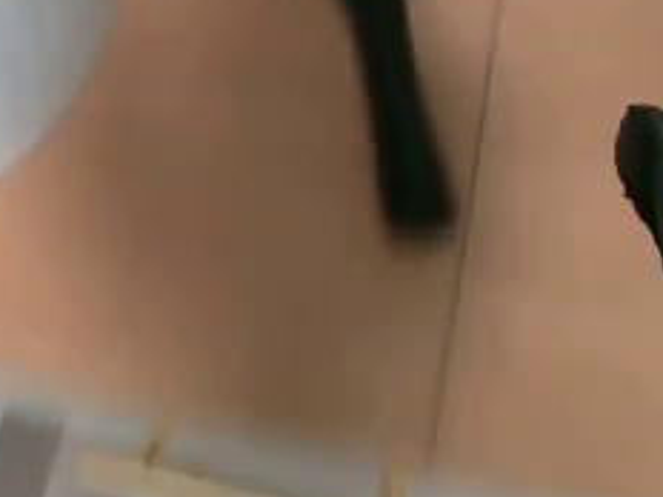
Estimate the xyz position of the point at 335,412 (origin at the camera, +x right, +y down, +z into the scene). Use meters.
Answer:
(0.000, 0.044, 0.263)

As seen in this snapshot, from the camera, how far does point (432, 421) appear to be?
0.263 meters

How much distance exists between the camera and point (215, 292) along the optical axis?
0.274 metres

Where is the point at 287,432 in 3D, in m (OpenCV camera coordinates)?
(-0.013, 0.049, 0.260)

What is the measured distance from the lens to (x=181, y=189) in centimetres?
28.7

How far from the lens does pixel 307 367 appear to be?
26.8 cm

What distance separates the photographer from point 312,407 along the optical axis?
0.263 metres

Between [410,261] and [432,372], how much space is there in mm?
33

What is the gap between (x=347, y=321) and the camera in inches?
10.77

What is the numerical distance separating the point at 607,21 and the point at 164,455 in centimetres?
19.8

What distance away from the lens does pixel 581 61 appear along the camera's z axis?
309mm

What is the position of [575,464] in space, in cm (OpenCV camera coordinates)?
(6.2, 5.5, 26.1)

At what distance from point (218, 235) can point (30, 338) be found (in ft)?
0.206

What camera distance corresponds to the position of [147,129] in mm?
295

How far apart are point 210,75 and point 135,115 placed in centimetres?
2.9

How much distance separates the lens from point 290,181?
0.953ft

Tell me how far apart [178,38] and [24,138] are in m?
0.065

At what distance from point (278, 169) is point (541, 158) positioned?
7.9 centimetres
